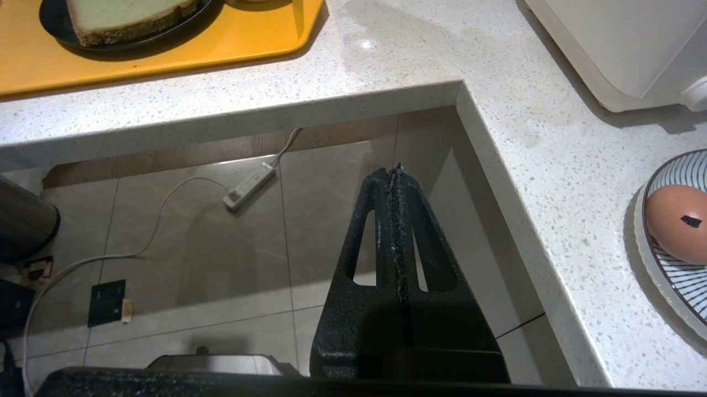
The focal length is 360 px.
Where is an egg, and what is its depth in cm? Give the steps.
Location: (676, 205)
Edge pixels: (676, 184), (676, 257)
Apparent span = 257 − 184 = 73 px
Real span ≈ 5.1 cm
Distance = focal length × real span ÷ apparent span = 360 × 5.1 ÷ 73 = 25.2 cm
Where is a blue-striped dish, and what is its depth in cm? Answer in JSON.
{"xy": [678, 277], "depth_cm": 24.8}
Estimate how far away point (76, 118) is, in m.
0.349
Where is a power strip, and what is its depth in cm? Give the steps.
Location: (241, 192)
Edge pixels: (226, 206), (269, 165)
Apparent span = √((269 − 226)² + (206 − 165)²) = 59 px
Real span ≈ 21.0 cm
Distance = focal length × real span ÷ apparent span = 360 × 21.0 ÷ 59 = 128.1 cm
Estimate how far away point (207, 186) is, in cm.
127.7
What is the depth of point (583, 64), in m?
0.335
